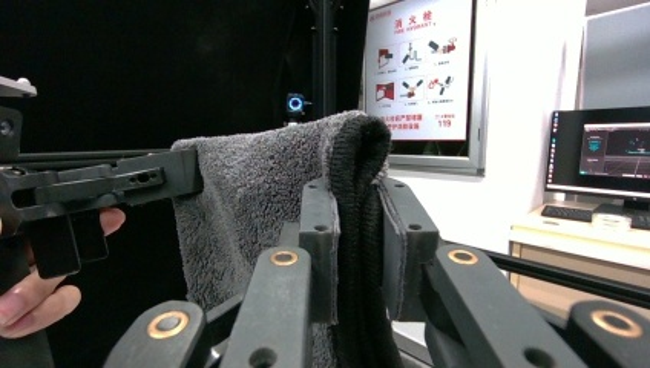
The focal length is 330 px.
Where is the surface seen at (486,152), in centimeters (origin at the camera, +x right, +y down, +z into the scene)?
(60.5, -12.0, 123.0)

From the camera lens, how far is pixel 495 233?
125.1cm

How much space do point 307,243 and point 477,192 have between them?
1.354m

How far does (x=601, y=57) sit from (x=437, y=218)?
103.9 centimetres

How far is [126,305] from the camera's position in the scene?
45.28 inches

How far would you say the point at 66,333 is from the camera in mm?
1040

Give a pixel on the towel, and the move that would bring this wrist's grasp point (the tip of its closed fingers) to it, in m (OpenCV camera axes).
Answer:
(261, 207), offset (-0.035, 0.001, 0.027)

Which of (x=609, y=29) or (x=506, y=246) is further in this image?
(x=609, y=29)

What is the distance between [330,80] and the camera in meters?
1.399

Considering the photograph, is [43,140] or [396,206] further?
[43,140]

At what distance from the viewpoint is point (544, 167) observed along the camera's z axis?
1.469m

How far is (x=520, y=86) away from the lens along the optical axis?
4.048 ft

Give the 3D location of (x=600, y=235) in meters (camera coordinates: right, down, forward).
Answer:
(0.900, 0.165, 1.073)

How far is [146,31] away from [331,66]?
0.694m

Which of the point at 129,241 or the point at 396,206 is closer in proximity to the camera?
the point at 396,206

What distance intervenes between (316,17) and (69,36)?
864 mm

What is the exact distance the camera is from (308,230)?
74 millimetres

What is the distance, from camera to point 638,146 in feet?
4.067
